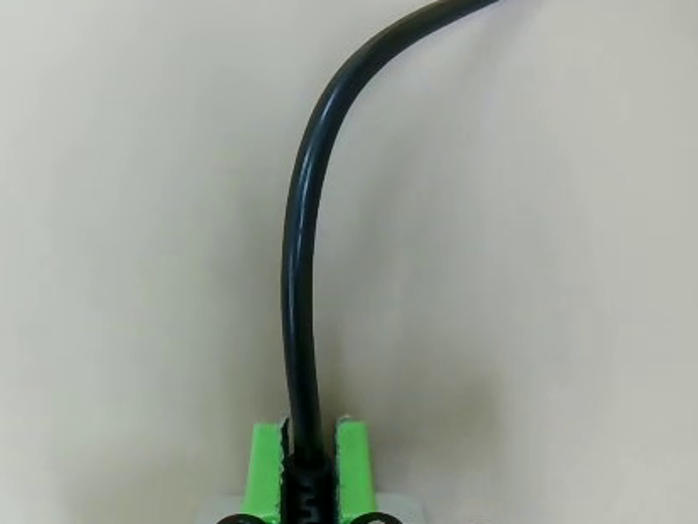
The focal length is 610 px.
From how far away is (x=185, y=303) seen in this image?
0.513 feet

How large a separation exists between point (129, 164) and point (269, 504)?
0.304 feet

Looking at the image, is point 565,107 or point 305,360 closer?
point 305,360

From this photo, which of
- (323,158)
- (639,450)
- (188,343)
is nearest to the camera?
(323,158)

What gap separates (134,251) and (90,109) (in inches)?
1.58

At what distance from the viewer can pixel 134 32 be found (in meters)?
0.149

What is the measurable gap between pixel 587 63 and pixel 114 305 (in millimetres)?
151

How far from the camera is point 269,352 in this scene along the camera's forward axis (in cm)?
16.0

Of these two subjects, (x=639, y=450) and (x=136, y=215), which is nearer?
(x=136, y=215)

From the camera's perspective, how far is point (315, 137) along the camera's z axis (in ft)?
0.445

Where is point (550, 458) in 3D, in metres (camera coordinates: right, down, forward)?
(0.062, 0.059, 0.174)

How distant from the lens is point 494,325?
0.168 m

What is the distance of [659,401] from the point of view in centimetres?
17.8

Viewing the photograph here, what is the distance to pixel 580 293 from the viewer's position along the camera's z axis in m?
0.171

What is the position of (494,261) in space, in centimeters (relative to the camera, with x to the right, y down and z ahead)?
(4.0, 0.0, 16.6)

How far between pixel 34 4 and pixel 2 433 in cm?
12.3

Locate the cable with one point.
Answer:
(301, 215)

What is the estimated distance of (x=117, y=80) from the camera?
149 millimetres
